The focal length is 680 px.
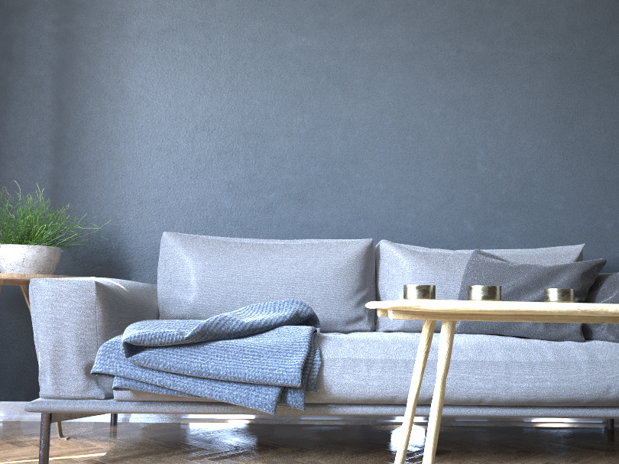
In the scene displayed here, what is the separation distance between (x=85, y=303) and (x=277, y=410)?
67cm

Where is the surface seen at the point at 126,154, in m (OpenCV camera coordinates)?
(-0.81, -0.34, 3.04)

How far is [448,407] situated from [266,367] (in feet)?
1.89

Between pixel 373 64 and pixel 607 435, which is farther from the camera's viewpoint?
pixel 373 64

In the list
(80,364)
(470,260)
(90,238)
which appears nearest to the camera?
(80,364)

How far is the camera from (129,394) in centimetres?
202

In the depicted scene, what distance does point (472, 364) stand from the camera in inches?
81.8

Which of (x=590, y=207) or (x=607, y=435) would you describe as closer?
(x=607, y=435)

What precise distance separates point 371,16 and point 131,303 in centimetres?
172

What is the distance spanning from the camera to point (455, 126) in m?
3.10

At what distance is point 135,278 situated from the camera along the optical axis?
2990mm

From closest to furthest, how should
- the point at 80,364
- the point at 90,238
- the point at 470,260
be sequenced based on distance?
the point at 80,364, the point at 470,260, the point at 90,238

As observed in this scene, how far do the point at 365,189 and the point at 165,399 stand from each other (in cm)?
141

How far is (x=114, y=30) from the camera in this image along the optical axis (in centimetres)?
309

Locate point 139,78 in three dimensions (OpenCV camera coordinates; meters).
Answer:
(-0.76, -0.69, 3.08)

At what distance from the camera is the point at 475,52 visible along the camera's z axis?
3136mm

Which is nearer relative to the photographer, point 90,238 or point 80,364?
point 80,364

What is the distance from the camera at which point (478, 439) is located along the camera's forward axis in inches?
105

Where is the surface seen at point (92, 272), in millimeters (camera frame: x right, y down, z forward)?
(-948, 177, 2987)

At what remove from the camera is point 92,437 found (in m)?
2.59

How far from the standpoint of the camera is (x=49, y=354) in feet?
6.75

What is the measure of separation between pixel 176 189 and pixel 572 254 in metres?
1.71

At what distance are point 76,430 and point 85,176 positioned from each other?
108 cm
